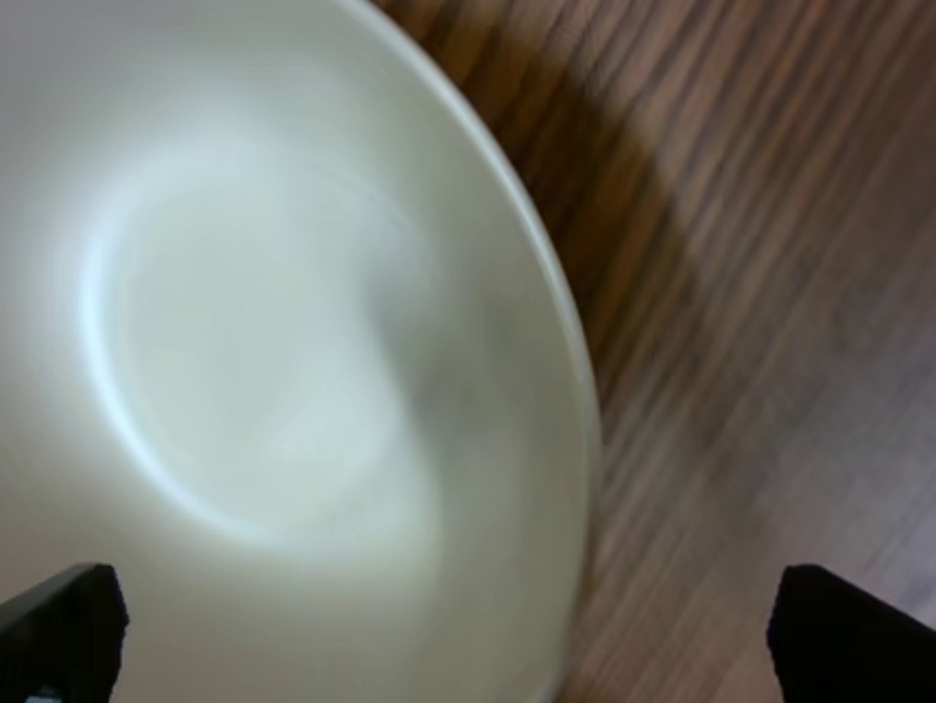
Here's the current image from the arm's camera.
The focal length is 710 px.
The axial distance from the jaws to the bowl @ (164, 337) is 108 millimeters.
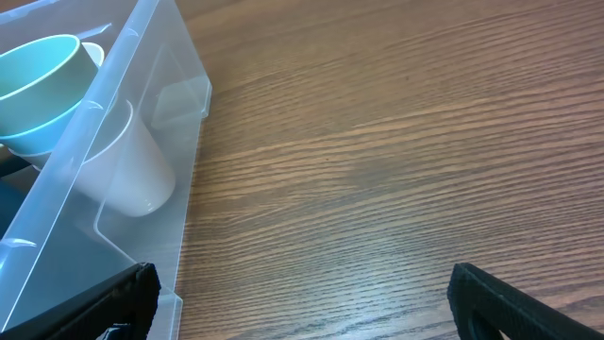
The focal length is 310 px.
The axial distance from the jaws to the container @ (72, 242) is 39 millimeters.
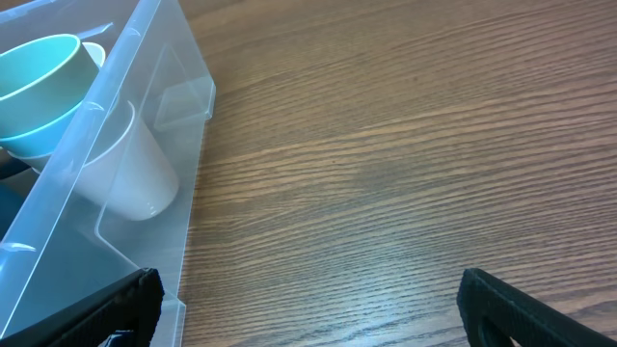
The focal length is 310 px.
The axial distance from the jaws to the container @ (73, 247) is 39 millimeters.
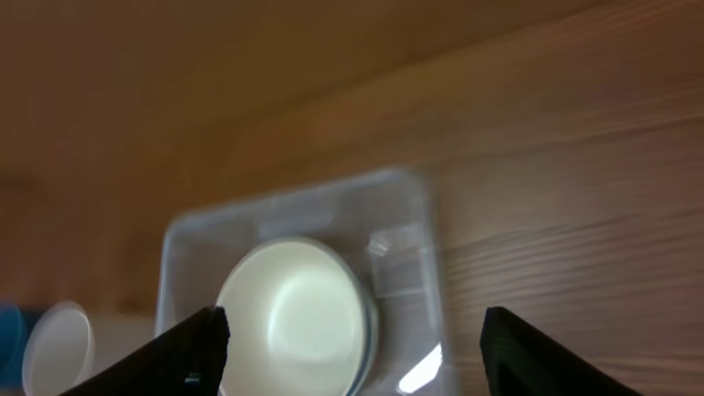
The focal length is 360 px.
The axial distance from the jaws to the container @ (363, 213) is 315 millimeters.
